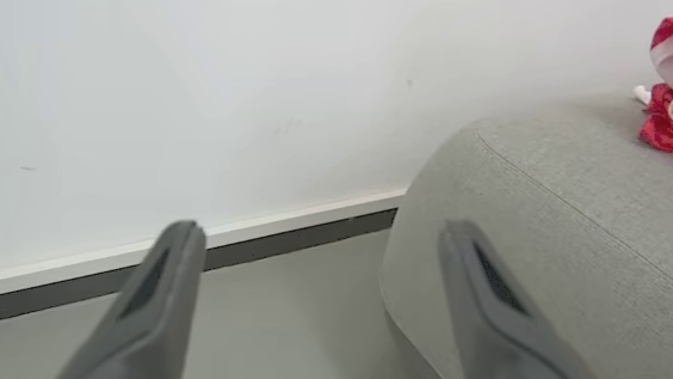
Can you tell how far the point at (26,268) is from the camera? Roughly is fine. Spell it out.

Twenty-six inches.

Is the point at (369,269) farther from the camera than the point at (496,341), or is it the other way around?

The point at (369,269).

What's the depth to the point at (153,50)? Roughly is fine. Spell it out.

Twenty-four inches.

